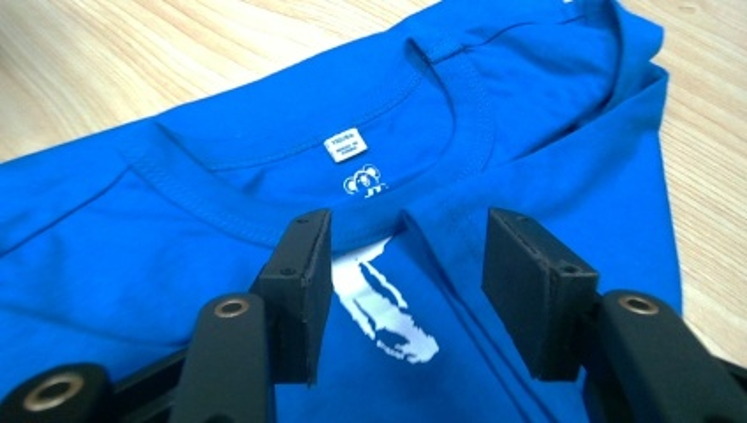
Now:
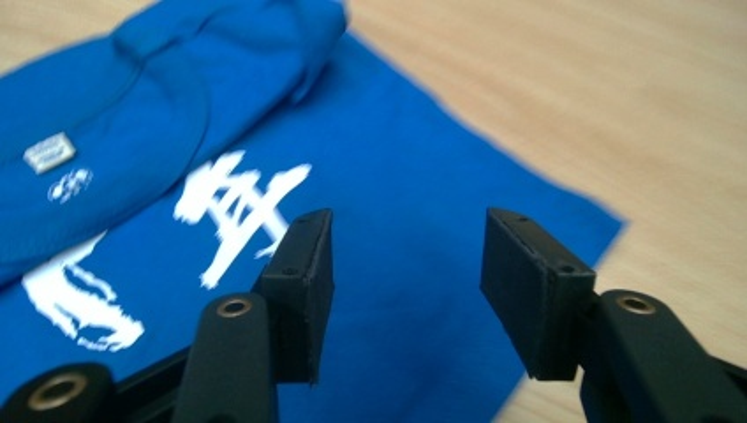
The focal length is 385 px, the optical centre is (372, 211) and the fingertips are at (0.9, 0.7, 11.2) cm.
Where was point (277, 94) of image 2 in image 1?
[572, 118]
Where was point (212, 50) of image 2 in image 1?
[505, 61]
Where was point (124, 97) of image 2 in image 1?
[408, 98]
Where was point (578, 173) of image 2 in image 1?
out of view
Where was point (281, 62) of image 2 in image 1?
[580, 84]
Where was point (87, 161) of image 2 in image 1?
[376, 158]
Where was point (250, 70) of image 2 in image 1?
[545, 88]
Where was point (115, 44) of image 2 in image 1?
[408, 43]
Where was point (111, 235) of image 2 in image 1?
[397, 239]
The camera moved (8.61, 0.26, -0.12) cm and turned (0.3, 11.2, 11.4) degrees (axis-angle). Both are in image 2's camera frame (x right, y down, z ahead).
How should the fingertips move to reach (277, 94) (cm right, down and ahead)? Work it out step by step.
In image 1: (572, 118)
Lens distortion: small
Corrected for the turn = (572, 118) rotated by (-0.3, -11.2, -11.4) degrees = (465, 99)
Disparity in x = 465 - 277 = 188 px
Pixels from centre = 465 - 372 = 93 px
Depth = (focal length * move right - pixels from centre * move ahead) / disparity = (385 * 8.61 - 93 * (-0.12)) / 188 = (3314.85 - (-11.16)) / 188 = 3326.01 / 188 = 17.7 cm
Right of the camera = (x - centre x) * depth / focal length = (277 - 372) * 17.7 / 385 = -4.4 cm
Down from the camera = (y - centre y) * depth / focal length = (94 - 211) * 17.7 / 385 = -5.4 cm
From the fingertips = (right, down, depth) - fingertips = (-4.4, -5.4, 17.7) - (0.9, 0.7, 11.2) = (-5.3, -6.1, 6.5) cm
Between the fingers? no
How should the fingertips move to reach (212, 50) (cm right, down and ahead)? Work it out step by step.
In image 1: (505, 61)
Lens distortion: small
Corrected for the turn = (505, 61) rotated by (-0.3, -11.2, -11.4) degrees = (395, 54)
Disparity in x = 395 - 212 = 183 px
Pixels from centre = 395 - 372 = 23 px
Depth = (focal length * move right - pixels from centre * move ahead) / disparity = (385 * 8.61 - 23 * (-0.12)) / 183 = (3314.85 - (-2.76)) / 183 = 3317.61 / 183 = 18.1 cm
Right of the camera ≈ -7.6 cm
Down from the camera ≈ -7.7 cm
From the fingertips = (right, down, depth) - fingertips = (-7.6, -7.7, 18.1) - (0.9, 0.7, 11.2) = (-8.5, -8.4, 6.9) cm
Between the fingers? no
